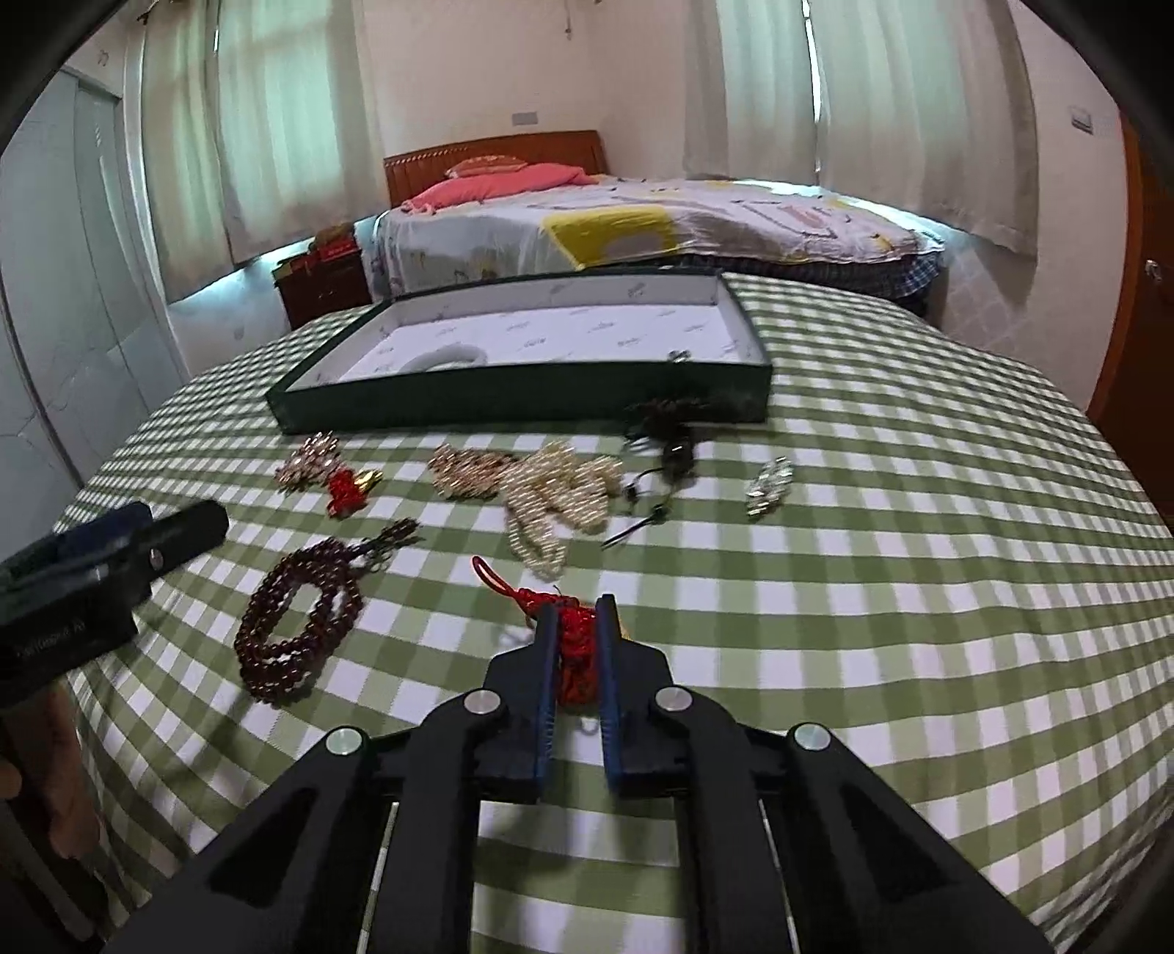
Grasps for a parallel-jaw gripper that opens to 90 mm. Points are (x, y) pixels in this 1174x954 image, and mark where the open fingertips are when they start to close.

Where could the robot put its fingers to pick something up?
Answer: [[310, 494], [398, 495]]

